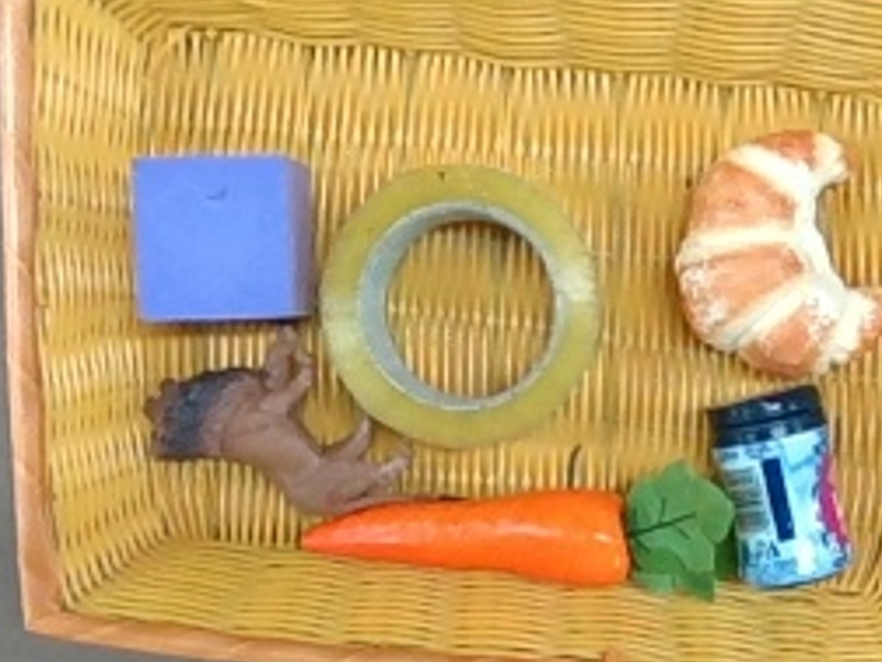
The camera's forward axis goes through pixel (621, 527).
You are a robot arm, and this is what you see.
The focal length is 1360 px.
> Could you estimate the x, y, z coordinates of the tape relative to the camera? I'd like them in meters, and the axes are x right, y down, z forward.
[-0.075, -0.129, 0.532]
